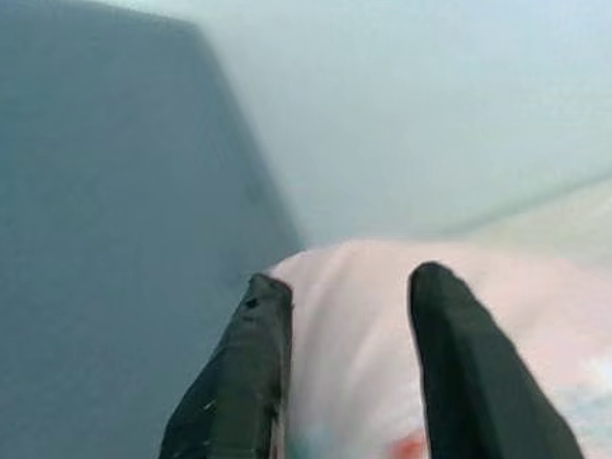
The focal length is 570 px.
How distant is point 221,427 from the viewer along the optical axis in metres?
0.07

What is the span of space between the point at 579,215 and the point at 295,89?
441 millimetres

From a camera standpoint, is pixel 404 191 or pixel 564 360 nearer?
pixel 564 360

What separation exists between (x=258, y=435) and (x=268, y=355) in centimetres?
1.4

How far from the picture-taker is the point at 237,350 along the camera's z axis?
0.253 ft

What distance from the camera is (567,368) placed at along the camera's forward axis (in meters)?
0.31

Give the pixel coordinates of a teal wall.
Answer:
(4, 250)

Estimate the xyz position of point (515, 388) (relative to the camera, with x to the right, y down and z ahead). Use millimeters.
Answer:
(26, 20, 72)

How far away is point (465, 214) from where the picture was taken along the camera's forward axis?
85.9 cm

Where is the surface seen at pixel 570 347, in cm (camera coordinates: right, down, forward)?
(15.3, 6.8, 33.2)

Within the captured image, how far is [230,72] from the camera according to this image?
2.627 feet

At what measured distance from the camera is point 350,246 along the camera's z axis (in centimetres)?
50.5

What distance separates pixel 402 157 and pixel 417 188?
0.170ft

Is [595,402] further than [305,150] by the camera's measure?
No

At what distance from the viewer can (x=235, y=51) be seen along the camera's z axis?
0.80 m

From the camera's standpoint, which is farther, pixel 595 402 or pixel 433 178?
pixel 433 178

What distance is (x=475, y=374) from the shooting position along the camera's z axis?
0.07 meters

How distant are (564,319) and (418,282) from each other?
30.6 cm
